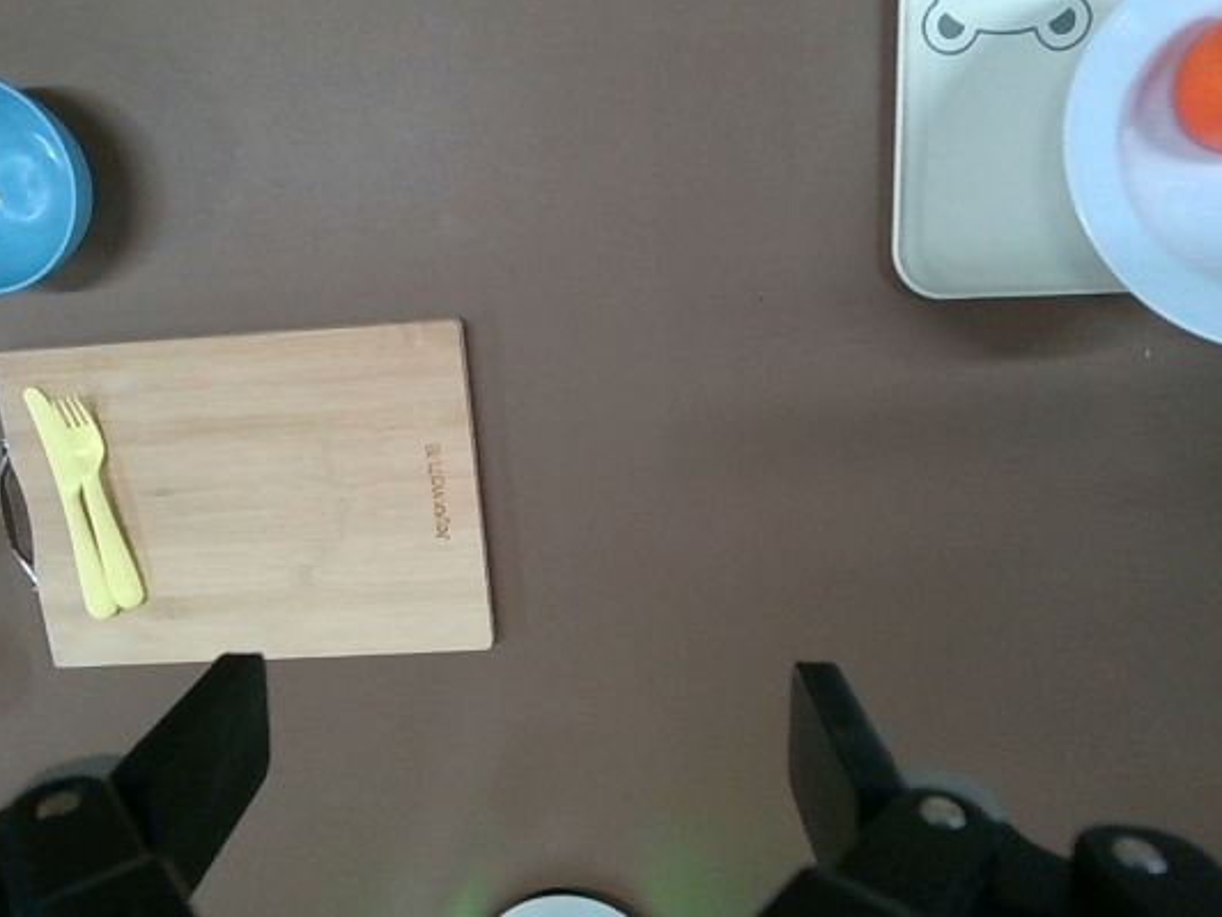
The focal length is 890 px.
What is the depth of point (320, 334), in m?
0.599
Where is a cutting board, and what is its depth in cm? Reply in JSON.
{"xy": [290, 474], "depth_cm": 61.9}
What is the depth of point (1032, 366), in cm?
59.8
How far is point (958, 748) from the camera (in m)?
0.657
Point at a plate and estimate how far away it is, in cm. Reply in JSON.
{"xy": [1200, 228], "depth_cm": 56.9}
